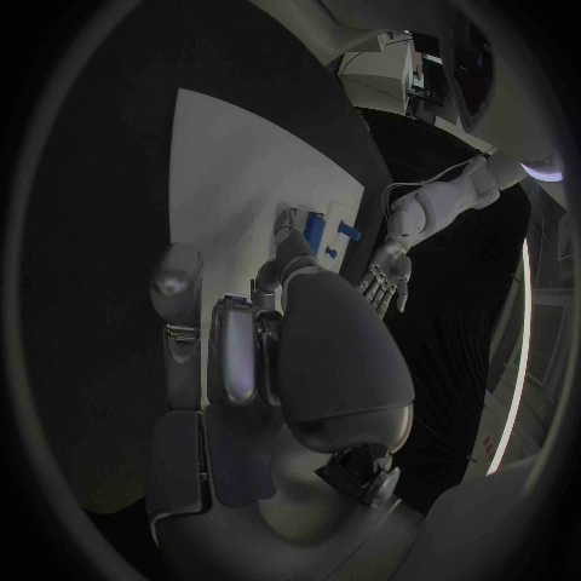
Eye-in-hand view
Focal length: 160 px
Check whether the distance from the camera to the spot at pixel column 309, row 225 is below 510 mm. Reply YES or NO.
YES
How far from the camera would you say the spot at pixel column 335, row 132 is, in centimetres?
21.3 cm
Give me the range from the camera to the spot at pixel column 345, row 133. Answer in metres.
0.230 m
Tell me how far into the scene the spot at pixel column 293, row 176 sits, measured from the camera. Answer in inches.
7.5 in
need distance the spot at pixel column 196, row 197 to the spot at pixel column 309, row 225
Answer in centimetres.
16.4 cm
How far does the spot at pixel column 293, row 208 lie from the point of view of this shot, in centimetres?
21.0 cm
